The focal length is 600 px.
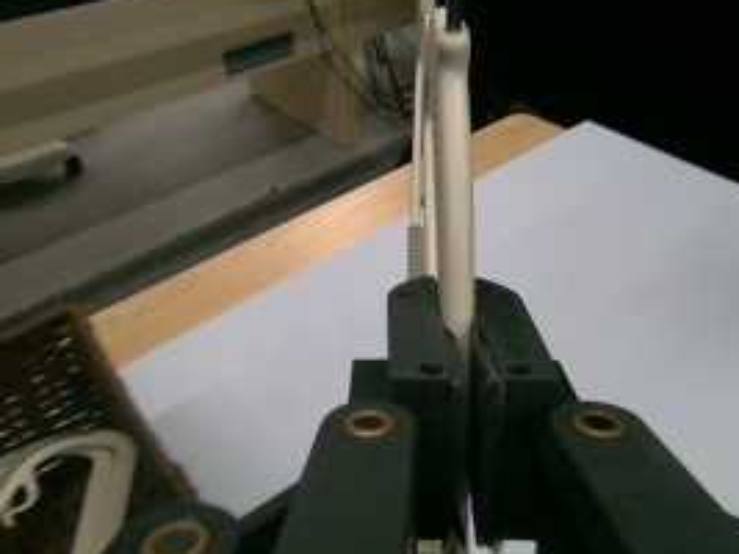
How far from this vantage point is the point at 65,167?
6.075 ft

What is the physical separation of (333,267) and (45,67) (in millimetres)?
1068

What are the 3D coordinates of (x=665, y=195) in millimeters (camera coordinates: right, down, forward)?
(311, -86, 621)

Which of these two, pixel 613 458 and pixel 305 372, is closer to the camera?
pixel 613 458

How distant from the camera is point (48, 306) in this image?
1406 mm

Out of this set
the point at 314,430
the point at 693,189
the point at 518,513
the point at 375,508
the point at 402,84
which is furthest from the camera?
the point at 402,84

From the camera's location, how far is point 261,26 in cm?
155.3

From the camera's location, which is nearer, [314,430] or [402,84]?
[314,430]

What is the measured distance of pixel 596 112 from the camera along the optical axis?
1.46m

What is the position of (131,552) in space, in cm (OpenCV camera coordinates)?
(-2.2, 2.6, 5.6)

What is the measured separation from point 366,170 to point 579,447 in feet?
5.90

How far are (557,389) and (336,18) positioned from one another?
176.8 centimetres

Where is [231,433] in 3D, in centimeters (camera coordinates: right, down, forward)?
(-9.6, 10.9, 41.7)

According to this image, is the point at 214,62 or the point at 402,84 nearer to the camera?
the point at 214,62

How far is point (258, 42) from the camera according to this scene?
1573mm

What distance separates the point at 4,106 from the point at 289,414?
1185 mm

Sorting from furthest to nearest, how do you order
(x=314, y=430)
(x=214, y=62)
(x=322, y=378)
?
(x=214, y=62), (x=322, y=378), (x=314, y=430)

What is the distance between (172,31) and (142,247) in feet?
1.73

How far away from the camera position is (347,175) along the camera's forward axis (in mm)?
1803

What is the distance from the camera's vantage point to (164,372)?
46.1 cm

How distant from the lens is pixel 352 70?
1806mm

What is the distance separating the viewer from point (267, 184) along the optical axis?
1.78 meters

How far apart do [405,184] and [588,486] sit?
636 mm
